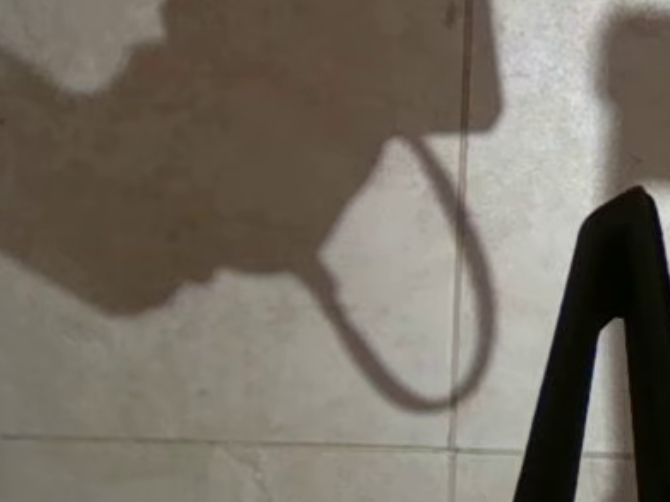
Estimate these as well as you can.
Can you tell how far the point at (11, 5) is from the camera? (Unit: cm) 47.8 cm
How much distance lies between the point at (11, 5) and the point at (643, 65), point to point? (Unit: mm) 255 mm
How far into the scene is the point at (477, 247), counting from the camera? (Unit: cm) 48.0 cm
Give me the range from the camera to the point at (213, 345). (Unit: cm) 50.7 cm
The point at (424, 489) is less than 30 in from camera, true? Yes
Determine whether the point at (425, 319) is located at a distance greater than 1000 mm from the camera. No
